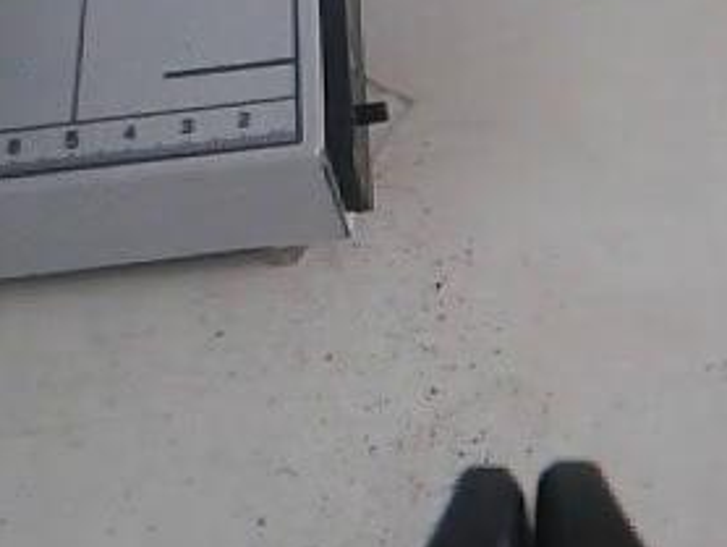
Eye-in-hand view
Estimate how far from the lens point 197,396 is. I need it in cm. 24.6 cm from the camera.
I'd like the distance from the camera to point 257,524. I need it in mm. Around 233 mm.
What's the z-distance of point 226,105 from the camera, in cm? 23.0 cm.
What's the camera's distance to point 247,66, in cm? Roughly 23.3 cm from the viewpoint.
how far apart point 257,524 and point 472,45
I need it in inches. About 4.3 in apart.
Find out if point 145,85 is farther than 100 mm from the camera yes
